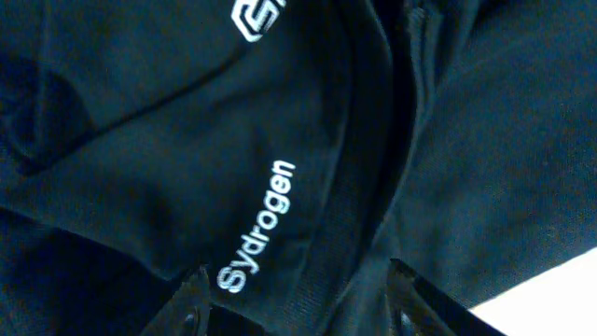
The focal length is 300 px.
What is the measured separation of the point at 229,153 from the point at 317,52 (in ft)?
0.170

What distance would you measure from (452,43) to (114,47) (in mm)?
128

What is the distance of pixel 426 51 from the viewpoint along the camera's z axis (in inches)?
4.49

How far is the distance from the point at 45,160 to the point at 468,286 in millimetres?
175

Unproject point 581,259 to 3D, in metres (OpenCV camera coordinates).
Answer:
(0.118, 0.038, 0.126)

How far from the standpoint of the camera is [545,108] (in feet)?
0.403

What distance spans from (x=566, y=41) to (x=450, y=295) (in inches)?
4.45

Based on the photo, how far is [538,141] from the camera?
4.87 inches

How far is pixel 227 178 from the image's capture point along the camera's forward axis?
0.384 feet

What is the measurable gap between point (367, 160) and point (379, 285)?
2.06 inches

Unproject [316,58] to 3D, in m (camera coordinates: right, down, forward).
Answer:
(0.007, -0.043, 0.118)

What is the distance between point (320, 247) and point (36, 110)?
117mm

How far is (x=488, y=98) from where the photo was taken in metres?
0.122

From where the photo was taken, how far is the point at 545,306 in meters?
0.128

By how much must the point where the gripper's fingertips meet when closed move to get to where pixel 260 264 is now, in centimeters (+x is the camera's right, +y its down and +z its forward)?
(-1.4, 0.2, 1.7)

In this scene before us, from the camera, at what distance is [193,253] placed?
116mm

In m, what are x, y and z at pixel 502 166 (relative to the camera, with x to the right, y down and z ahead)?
(0.084, -0.001, 0.124)

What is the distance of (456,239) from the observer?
0.410ft

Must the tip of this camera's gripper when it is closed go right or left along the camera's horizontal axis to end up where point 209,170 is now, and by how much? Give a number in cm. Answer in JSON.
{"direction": "left", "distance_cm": 3.4}

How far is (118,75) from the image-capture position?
0.114m

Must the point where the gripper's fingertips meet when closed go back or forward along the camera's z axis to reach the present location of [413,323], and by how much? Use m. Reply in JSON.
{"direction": "back", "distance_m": 0.022}

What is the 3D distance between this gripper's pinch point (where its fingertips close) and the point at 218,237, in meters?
0.037
